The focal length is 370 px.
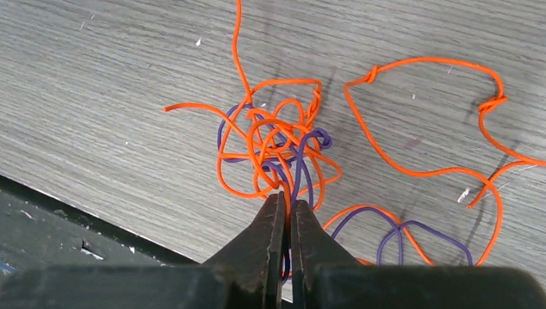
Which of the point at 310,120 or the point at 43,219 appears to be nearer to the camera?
the point at 310,120

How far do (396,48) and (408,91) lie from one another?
0.069ft

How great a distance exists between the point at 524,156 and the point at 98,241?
259 millimetres

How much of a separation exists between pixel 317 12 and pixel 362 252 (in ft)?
0.416

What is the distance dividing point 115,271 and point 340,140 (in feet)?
0.540

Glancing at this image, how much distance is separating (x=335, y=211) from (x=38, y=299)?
0.175 meters

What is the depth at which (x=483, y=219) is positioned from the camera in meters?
0.175

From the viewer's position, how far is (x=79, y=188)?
10.00 inches

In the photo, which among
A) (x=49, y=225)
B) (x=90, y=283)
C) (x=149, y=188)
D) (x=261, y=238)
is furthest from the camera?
(x=49, y=225)

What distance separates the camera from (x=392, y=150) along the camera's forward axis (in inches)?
7.22

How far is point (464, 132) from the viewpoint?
17.1 centimetres

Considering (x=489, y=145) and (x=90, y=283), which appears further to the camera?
(x=489, y=145)

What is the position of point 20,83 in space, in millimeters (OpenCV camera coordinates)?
(-165, -47, 253)

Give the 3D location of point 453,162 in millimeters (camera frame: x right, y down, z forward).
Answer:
(88, 4, 175)

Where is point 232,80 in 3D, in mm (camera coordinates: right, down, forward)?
(-21, -40, 204)

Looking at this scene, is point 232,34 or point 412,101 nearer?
point 412,101

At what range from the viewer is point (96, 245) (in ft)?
0.850

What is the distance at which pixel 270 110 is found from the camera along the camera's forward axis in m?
0.201

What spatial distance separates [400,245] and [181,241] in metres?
0.132

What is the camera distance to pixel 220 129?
211 mm

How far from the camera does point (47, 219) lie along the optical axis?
268mm

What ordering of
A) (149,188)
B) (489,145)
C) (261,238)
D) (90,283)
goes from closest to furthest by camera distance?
(90,283) < (261,238) < (489,145) < (149,188)

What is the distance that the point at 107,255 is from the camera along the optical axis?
257 mm
